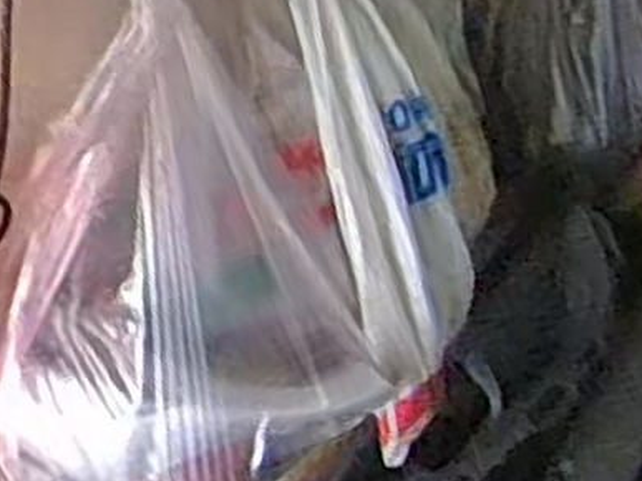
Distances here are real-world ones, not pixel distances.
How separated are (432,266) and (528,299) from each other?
22.6 cm

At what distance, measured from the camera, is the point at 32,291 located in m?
0.760

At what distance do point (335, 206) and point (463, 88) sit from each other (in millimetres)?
156

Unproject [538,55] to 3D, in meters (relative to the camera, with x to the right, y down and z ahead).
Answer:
(0.193, -0.164, 1.053)

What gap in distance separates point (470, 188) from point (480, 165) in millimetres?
22

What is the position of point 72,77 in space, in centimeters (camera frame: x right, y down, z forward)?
(-15.7, -10.3, 76.0)

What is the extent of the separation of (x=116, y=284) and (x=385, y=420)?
0.238 metres

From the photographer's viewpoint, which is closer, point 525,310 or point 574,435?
point 574,435

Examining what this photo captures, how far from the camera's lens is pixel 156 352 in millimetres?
779

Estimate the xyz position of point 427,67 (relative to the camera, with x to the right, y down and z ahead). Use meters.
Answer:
(0.078, -0.128, 0.877)

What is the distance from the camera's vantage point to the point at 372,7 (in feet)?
2.651

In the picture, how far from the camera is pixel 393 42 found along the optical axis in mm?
825

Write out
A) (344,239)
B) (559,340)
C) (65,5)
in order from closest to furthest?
(65,5) → (344,239) → (559,340)

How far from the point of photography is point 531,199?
3.485ft

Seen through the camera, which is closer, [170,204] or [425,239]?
[170,204]

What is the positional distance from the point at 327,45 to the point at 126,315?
0.219 meters

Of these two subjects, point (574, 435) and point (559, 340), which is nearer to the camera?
point (574, 435)

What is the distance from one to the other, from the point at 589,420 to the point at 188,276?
13.59 inches

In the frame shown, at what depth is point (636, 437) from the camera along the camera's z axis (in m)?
0.887

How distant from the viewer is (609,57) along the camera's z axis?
3.508 ft

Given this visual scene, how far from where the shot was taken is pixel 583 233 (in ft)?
3.384

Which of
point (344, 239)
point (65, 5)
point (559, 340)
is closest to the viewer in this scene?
point (65, 5)

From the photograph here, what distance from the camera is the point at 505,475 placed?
3.010 ft
